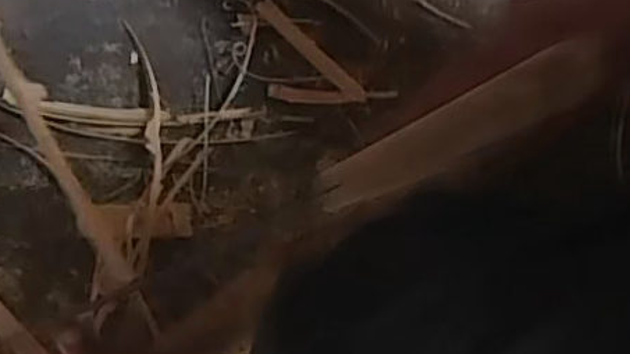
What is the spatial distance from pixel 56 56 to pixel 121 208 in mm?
133

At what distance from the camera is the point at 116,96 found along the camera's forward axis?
58.2 cm

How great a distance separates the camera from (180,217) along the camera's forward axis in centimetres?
55.9

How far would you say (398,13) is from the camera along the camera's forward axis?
1.997 feet

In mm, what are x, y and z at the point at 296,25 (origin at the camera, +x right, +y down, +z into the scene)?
(-14, -117, 600)

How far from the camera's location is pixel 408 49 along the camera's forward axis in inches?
23.57

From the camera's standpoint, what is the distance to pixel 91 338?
1.467ft

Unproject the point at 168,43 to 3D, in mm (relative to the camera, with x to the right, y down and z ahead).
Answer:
(-112, -103, 595)

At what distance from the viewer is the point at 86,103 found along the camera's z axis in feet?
1.901

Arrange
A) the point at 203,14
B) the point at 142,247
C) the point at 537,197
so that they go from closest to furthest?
the point at 537,197 < the point at 142,247 < the point at 203,14

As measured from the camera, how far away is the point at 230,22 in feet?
1.959

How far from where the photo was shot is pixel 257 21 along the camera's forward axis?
0.597m

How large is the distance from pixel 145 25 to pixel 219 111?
93mm

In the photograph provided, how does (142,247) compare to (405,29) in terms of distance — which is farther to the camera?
(405,29)

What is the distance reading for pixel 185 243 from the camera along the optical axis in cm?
55.6

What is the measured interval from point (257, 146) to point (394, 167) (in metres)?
0.248

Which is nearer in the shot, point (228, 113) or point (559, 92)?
point (559, 92)

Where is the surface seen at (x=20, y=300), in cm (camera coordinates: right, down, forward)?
(-20.9, 8.8, 54.6)

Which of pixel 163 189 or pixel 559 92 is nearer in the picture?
pixel 559 92

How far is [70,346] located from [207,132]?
198 millimetres

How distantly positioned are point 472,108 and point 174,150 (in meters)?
0.291

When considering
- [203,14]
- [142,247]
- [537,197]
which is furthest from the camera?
[203,14]

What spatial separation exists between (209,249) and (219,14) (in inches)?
7.20
